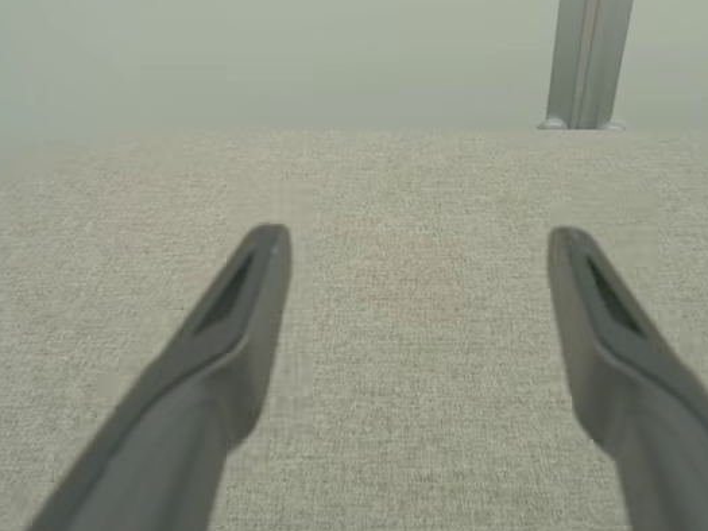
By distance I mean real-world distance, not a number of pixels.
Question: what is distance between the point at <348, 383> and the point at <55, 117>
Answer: 696 millimeters or so.

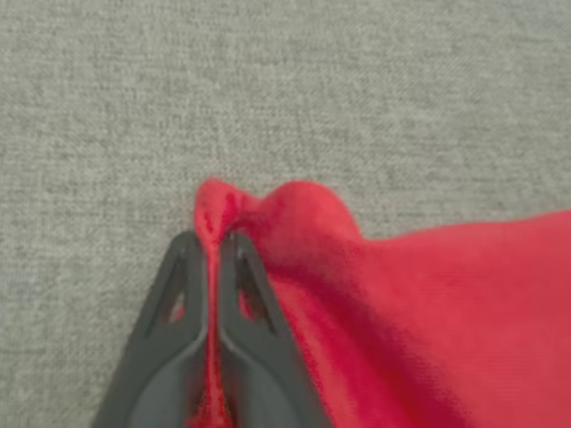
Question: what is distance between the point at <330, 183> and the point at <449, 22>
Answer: 64 millimeters or so.

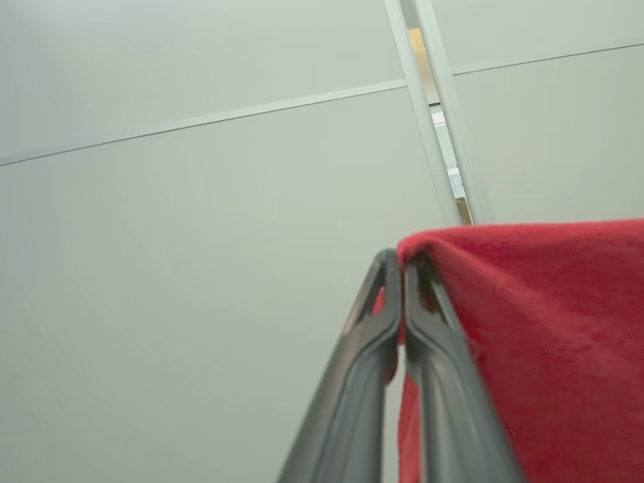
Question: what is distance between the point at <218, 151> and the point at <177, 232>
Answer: 137 millimeters or so.

